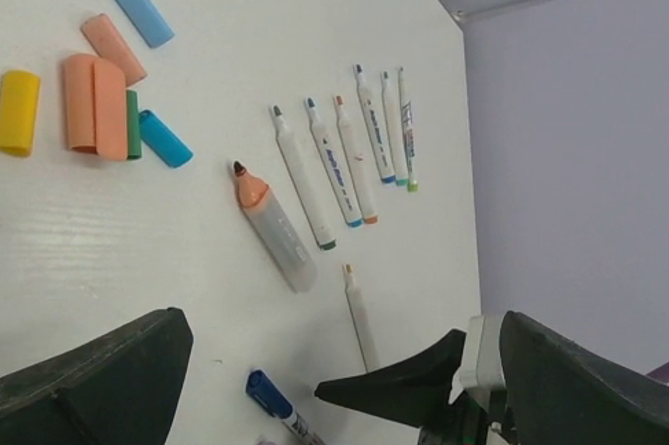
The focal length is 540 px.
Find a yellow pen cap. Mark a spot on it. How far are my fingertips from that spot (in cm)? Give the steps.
Where the fingertips would meet: pixel (342, 320), depth ~ 15.0 cm
Yellow pen cap: pixel (18, 91), depth ~ 19.7 cm
Ahead = object depth - fingertip depth = 19.7 - 15.0 = 4.7 cm
Right of the fingertips ~ -12.2 cm
Down from the fingertips ~ -8.0 cm
Straight-line distance = sqrt(ahead**2 + right**2 + down**2) = sqrt(4.7**2 + (-12.2)**2 + (-8.0)**2) = 15.3 cm
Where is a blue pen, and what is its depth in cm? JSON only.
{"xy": [263, 390], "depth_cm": 32.1}
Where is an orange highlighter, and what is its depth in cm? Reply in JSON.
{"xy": [260, 205], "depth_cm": 31.9}
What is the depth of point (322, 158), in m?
0.411
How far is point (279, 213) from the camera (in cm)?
33.4
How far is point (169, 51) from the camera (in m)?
0.277
